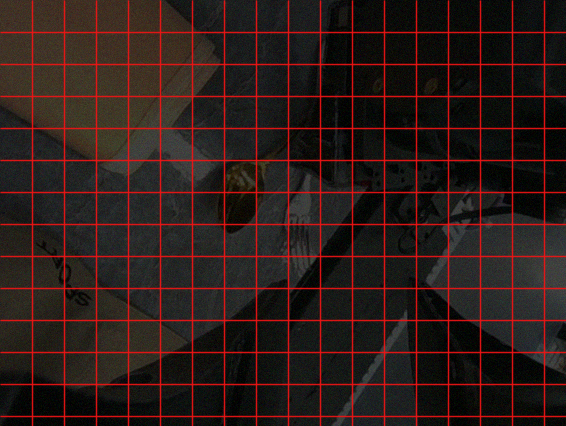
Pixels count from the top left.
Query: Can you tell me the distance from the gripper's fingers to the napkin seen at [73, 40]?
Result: 18.1 cm.
